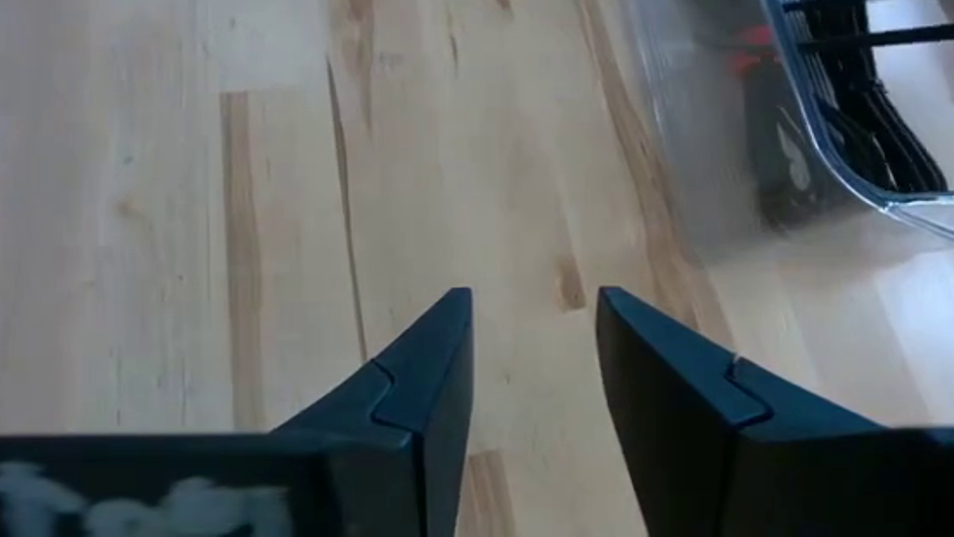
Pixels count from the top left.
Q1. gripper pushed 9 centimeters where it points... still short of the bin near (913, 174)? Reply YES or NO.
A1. YES

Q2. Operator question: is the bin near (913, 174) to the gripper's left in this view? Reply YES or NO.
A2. NO

